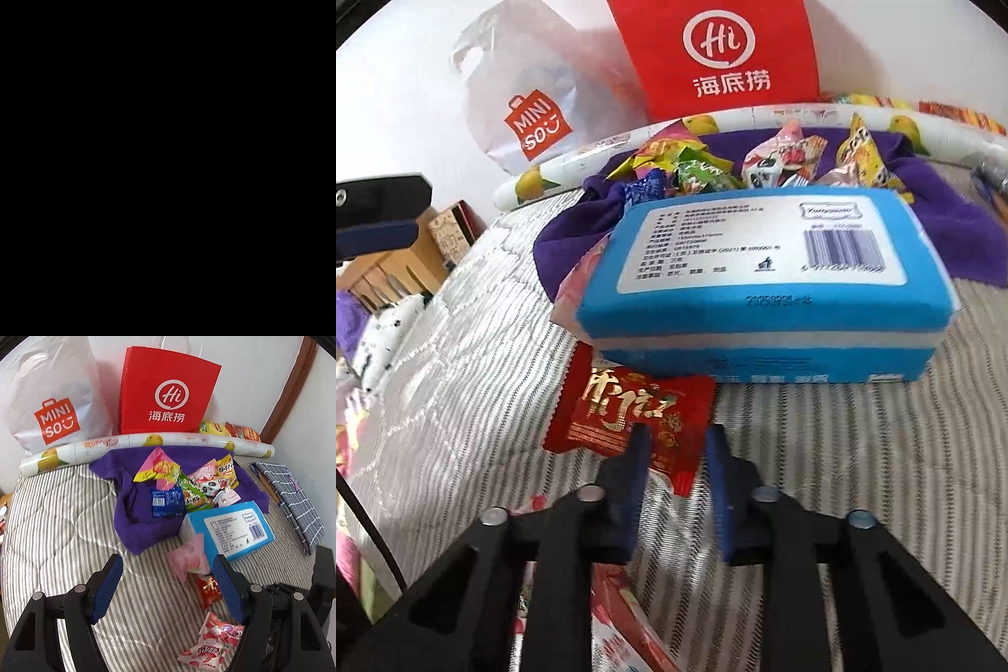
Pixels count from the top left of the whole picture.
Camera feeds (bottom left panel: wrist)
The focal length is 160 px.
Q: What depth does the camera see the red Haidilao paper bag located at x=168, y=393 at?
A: about 313 mm
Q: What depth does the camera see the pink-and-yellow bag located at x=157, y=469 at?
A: about 267 mm
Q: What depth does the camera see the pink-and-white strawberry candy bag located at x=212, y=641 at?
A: about 148 mm
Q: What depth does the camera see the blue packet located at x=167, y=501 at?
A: about 256 mm
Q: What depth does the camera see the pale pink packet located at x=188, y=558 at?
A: about 194 mm
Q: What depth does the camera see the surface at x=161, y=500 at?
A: about 261 mm
